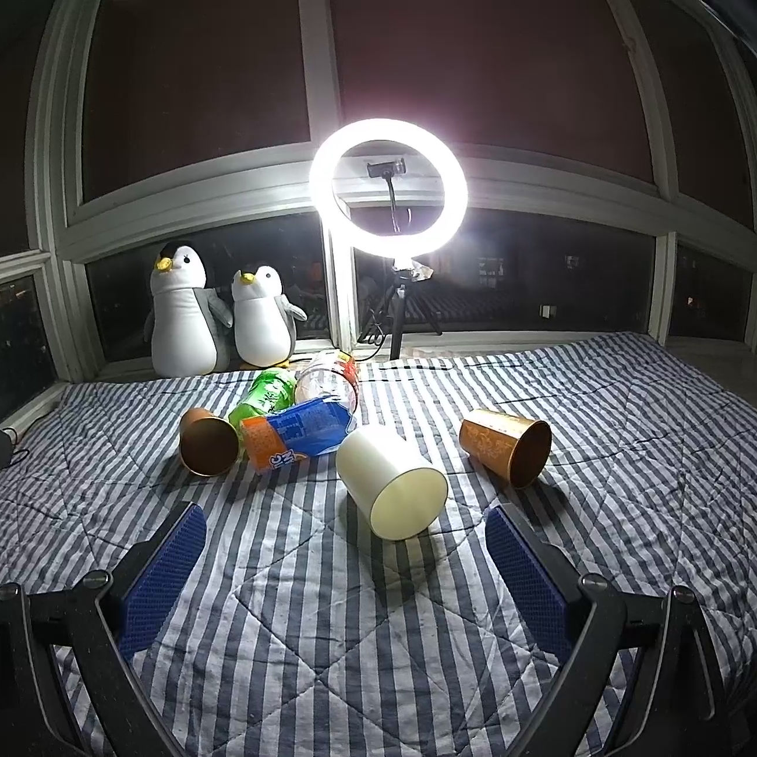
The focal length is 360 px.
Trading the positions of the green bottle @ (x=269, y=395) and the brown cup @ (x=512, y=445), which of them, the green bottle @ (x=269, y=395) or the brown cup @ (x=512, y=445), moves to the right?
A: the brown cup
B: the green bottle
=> B: the green bottle
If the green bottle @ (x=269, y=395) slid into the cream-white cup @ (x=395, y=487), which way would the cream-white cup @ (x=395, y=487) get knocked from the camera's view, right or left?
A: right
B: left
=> A: right
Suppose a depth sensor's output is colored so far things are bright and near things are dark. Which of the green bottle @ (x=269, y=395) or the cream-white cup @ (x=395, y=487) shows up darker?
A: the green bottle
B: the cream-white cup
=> B: the cream-white cup
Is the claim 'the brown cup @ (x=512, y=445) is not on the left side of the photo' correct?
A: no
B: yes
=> B: yes
